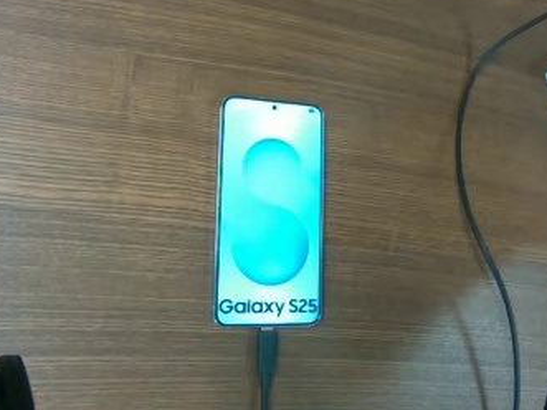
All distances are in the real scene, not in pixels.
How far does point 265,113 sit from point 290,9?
0.083m

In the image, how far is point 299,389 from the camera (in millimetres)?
349

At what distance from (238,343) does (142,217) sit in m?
0.099

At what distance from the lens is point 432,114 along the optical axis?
40.0 cm

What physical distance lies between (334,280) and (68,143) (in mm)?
190

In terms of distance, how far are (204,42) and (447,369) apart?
0.284 m

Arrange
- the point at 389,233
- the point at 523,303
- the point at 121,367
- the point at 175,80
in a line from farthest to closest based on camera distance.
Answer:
the point at 523,303, the point at 389,233, the point at 175,80, the point at 121,367

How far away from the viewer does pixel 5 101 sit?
1.030 ft

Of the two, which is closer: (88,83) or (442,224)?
(88,83)

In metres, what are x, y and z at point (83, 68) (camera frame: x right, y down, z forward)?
(-0.115, -0.083, 0.328)

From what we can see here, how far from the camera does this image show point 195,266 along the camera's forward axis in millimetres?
337

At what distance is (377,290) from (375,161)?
91 mm

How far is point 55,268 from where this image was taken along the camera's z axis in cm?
31.3

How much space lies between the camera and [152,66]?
341 millimetres

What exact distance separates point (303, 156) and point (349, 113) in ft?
0.174

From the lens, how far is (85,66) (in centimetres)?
32.9

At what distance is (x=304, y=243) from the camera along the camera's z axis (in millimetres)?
351

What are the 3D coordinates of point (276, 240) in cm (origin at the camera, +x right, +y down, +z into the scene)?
(0.3, 2.3, 34.5)

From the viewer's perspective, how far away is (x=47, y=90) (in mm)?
321

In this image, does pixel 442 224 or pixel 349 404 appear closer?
pixel 349 404

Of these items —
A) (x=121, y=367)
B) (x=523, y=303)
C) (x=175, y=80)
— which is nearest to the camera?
(x=121, y=367)

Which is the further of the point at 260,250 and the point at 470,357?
the point at 470,357

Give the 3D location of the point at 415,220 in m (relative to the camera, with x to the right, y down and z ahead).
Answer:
(0.104, 0.011, 0.386)
